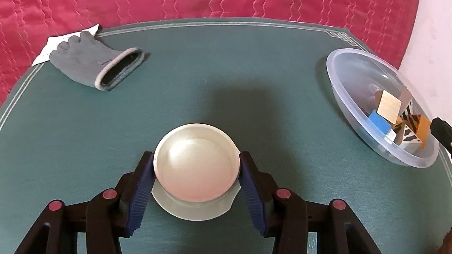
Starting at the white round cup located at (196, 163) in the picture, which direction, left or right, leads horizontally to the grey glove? left
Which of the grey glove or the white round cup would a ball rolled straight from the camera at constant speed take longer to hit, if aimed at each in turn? the grey glove
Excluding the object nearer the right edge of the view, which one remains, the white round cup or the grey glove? the grey glove
